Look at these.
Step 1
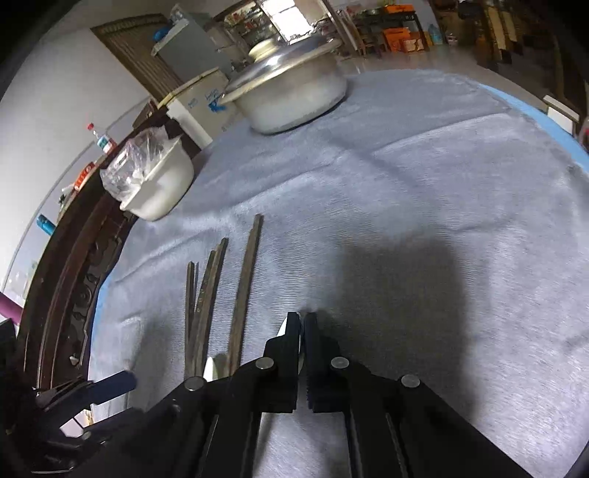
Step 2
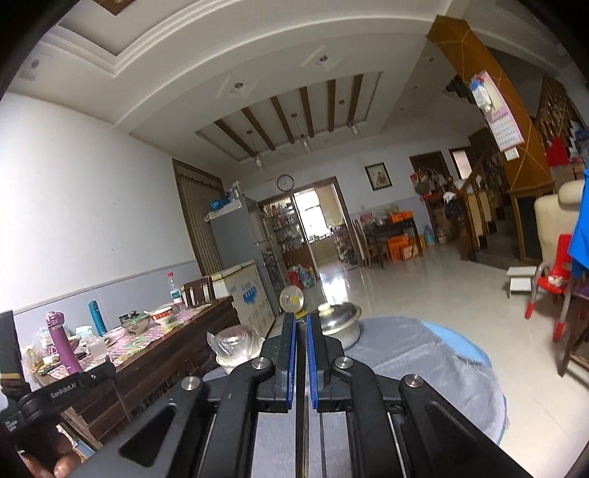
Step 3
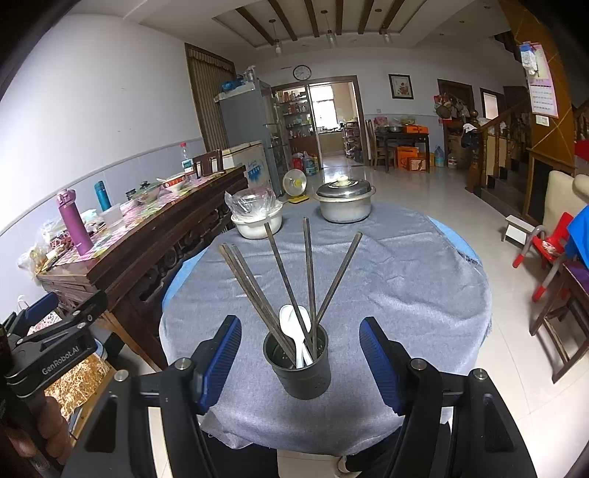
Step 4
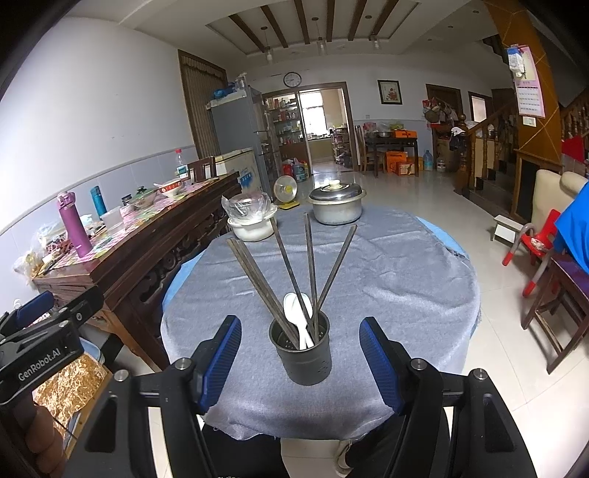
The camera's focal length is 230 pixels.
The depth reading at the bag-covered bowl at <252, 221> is 0.725 m.
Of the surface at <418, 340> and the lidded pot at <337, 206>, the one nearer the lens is the surface at <418, 340>.
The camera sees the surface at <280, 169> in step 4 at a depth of 3.991 m.
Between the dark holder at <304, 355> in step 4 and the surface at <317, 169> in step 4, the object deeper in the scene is the surface at <317, 169> in step 4.
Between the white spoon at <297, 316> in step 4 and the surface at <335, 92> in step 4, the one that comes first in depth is the white spoon at <297, 316> in step 4.
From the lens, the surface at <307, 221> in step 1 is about 0.178 m away.
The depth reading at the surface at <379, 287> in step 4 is 0.471 m.
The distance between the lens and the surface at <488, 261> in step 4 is 1.308 m.
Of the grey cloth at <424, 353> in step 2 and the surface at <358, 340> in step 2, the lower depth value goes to the grey cloth at <424, 353> in step 2.
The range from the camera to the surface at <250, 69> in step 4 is 3.462 m.
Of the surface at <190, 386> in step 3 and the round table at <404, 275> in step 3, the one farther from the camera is the round table at <404, 275> in step 3.
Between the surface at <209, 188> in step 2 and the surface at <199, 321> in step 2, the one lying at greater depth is the surface at <209, 188> in step 2.
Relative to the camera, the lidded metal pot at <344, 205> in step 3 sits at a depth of 0.701 m.
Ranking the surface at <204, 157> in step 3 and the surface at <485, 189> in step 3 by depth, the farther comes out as the surface at <485, 189> in step 3.
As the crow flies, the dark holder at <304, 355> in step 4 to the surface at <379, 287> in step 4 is 0.276 m.
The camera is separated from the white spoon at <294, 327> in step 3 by 0.281 m.
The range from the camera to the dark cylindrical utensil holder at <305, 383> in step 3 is 0.253 m.
